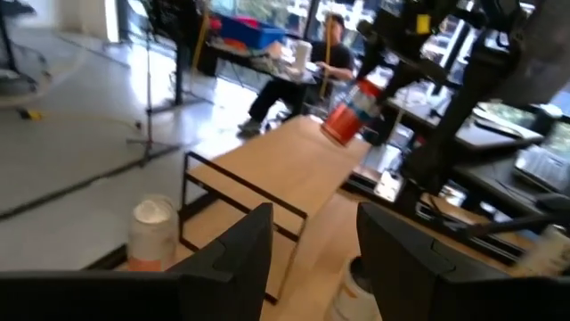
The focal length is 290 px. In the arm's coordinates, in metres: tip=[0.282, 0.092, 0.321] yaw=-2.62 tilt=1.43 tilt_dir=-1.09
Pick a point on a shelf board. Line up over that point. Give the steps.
Shelf board: pixel (294, 174)
Spot straight below the gripper: below the picture
Error right in the picture: about 0.044 m
Error up in the picture: about 0.340 m
Picture right, in the arm's axes = (cos(yaw), sin(yaw)) = (cos(-2.62), sin(-2.62)) = (-0.867, -0.498)
Picture up, in the arm's axes = (-sin(yaw), cos(yaw)) = (0.498, -0.867)
Move = error right * picture right + error up * picture up = 0.044 * (-0.867, -0.498) + 0.340 * (0.498, -0.867) = (0.131, -0.317) m
Target = tip + move = (0.282, 0.092) + (0.131, -0.317) = (0.413, -0.225) m
Length of the move = sqrt(0.131^2 + (-0.317)^2) = 0.343 m
Lined up to begin with (within 0.02 m)? 0.343 >= 0.02, so no
